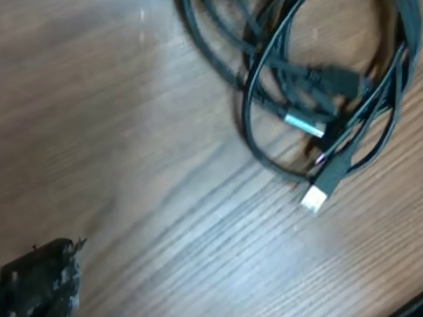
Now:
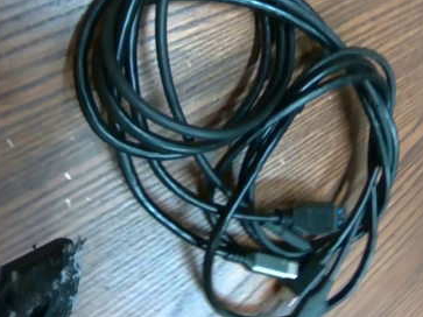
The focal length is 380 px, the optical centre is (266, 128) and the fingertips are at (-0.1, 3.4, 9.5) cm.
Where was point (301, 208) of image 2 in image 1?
[329, 68]
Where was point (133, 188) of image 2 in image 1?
[190, 28]
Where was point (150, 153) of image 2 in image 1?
out of view
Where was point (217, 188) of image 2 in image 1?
[258, 39]
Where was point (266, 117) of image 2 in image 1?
out of view
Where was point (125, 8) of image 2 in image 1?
out of view
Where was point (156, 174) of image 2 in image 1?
[209, 14]
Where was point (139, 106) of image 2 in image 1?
out of view
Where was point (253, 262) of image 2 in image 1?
[285, 112]
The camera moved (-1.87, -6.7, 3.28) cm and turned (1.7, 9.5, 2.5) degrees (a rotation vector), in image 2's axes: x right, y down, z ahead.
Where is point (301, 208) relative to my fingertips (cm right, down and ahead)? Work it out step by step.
Match in image 1: (329, 68)
Lens distortion: small
Without the rotation = (329, 68) rotated by (-1.7, -9.5, -2.5) degrees = (263, 79)
Disparity in y = 79 - 208 = -129 px
Pixels from centre = 79 - 128 = -49 px
Depth = (focal length · move down - pixels from centre · move ahead) / disparity = (380 · (-6.7) - (-49) · 3.28) / (-129) = (-2546 - (-160.72)) / (-129) = -2385.28 / (-129) = 18.5 cm
Right of the camera = (x - centre x) · depth / focal length = (301 - 266) · 18.5 / 380 = 1.7 cm
Down from the camera = (y - centre y) · depth / focal length = (208 - 128) · 18.5 / 380 = 3.9 cm
From the fingertips = (right, down, depth) - fingertips = (1.7, 3.9, 18.5) - (-0.1, 3.4, 9.5) = (1.8, 0.5, 9.0) cm
Is that point where the fingertips would close? no
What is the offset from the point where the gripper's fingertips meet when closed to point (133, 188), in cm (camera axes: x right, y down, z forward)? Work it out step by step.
Match in image 1: (190, 28)
Lens distortion: small
Without the rotation = (190, 28) rotated by (-1.7, -9.5, -2.5) degrees = (118, 40)
Disparity in y = 40 - 188 = -148 px
Pixels from centre = 40 - 128 = -88 px
Depth = (focal length · move down - pixels from centre · move ahead) / disparity = (380 · (-6.7) - (-88) · 3.28) / (-148) = (-2546 - (-288.64)) / (-148) = -2257.36 / (-148) = 15.3 cm
Right of the camera = (x - centre x) · depth / focal length = (133 - 266) · 15.3 / 380 = -5.4 cm
Down from the camera = (y - centre y) · depth / focal length = (188 - 128) · 15.3 / 380 = 2.4 cm
From the fingertips = (right, down, depth) - fingertips = (-5.4, 2.4, 15.3) - (-0.1, 3.4, 9.5) = (-5.3, -1.0, 5.8) cm
Is that point where the fingertips would close? no
